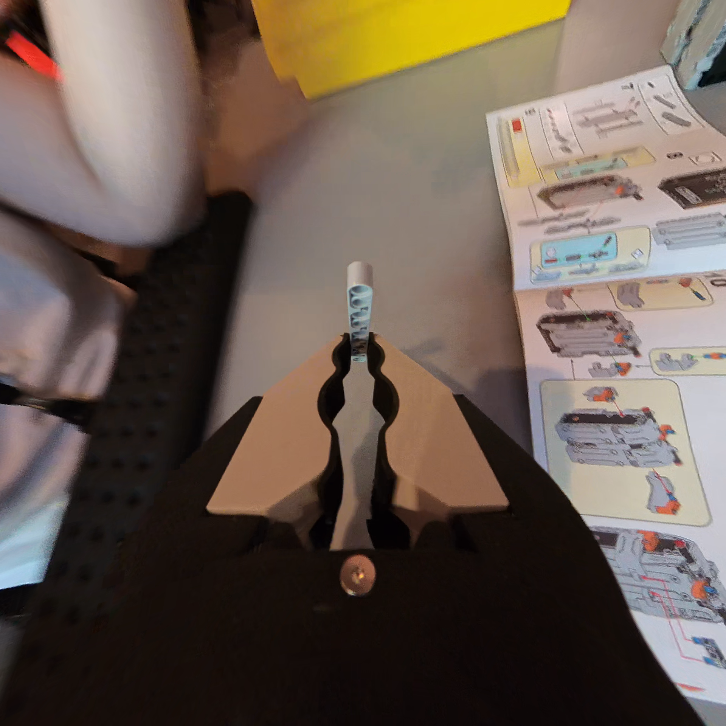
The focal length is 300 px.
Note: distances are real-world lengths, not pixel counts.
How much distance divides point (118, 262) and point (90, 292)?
0.930 feet

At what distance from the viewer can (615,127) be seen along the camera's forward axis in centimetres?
21.6

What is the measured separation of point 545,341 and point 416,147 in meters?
0.21

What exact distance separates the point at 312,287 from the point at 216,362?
97 millimetres

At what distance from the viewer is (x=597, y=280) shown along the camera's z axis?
0.591 feet

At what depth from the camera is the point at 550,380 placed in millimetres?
166

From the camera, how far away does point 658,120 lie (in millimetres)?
208

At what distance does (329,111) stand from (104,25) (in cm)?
21.4

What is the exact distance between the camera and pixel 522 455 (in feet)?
0.25

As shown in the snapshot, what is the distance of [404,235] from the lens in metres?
0.24

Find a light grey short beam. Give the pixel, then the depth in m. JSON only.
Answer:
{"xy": [359, 310], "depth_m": 0.117}

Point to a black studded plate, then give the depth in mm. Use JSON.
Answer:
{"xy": [157, 353], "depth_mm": 241}

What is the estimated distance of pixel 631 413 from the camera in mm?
151

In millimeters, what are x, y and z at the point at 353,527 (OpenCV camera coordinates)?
(-5, 93, 173)

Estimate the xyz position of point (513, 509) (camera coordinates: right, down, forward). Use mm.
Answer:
(32, 31, 64)

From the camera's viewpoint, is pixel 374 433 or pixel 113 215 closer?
pixel 374 433

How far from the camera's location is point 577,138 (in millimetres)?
222

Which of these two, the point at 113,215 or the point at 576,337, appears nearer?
the point at 576,337
